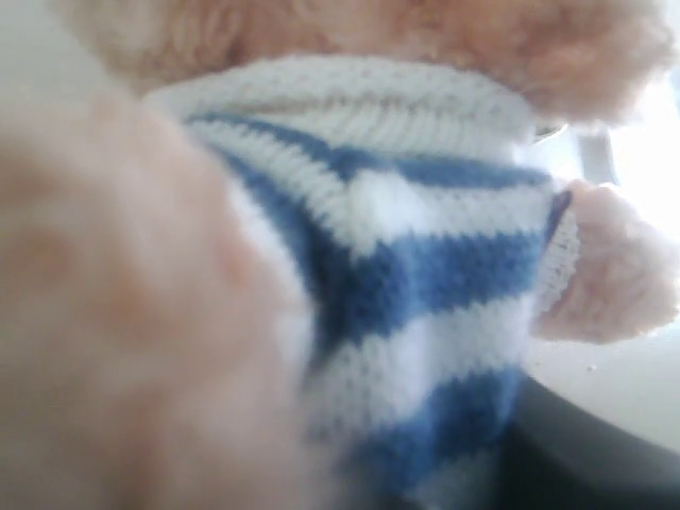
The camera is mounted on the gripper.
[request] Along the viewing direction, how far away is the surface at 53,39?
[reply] 0.221 m
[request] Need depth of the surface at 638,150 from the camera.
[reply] 0.471 m
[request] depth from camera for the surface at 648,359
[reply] 0.360 m
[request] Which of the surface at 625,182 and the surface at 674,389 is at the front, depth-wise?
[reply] the surface at 674,389
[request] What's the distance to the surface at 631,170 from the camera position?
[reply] 0.452 m
